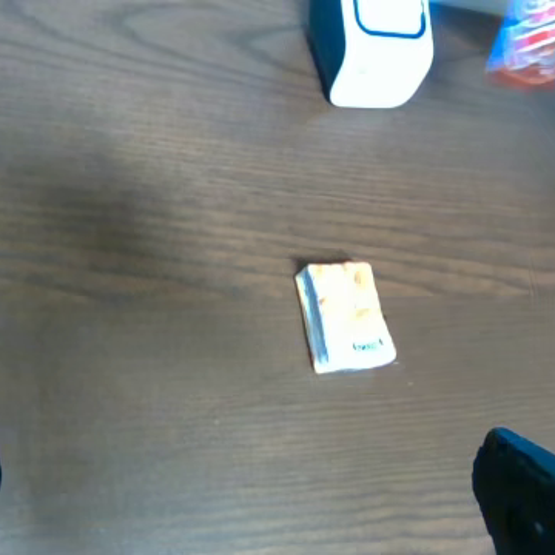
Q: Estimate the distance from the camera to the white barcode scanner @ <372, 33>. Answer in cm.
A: About 40.7 centimetres.
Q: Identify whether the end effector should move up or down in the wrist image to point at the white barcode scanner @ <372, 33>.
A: Up.
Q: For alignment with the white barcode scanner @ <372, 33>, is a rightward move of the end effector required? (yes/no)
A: Yes.
